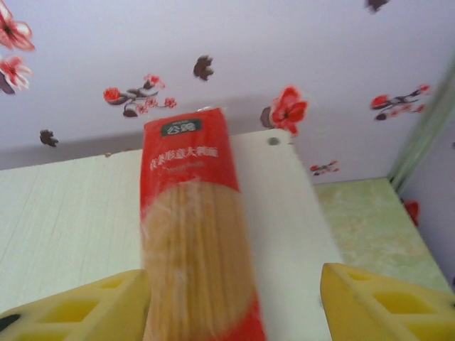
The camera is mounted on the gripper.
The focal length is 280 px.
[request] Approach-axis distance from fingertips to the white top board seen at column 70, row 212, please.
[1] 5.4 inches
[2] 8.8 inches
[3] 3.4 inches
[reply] 1
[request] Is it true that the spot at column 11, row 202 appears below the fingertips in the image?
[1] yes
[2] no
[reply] 2
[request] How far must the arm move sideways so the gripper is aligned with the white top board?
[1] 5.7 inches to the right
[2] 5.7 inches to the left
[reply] 2
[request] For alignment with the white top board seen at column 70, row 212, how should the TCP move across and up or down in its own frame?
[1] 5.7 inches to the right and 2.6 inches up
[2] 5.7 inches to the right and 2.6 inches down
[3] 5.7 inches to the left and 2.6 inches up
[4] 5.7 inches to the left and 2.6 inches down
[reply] 4
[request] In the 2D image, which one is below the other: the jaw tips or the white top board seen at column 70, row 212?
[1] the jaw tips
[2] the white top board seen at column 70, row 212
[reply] 1
